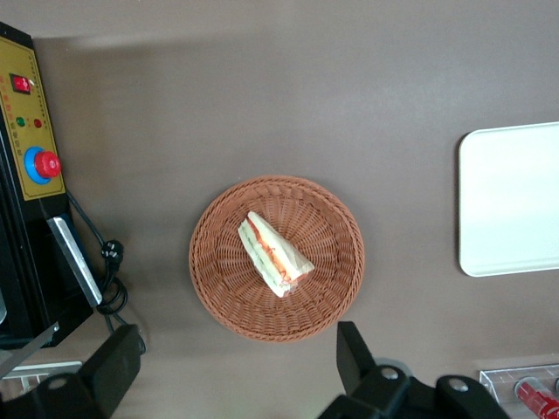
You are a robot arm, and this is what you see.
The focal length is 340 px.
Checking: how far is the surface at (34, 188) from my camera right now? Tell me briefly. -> 498 mm from the camera.
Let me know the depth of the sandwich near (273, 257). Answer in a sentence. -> It's about 536 mm away.
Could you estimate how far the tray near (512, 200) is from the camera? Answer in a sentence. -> The tray near (512, 200) sits about 599 mm away.
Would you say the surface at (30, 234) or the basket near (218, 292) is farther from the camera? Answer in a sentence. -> The farther one is the basket near (218, 292).
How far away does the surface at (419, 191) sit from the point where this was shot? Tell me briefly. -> Looks like 599 mm.
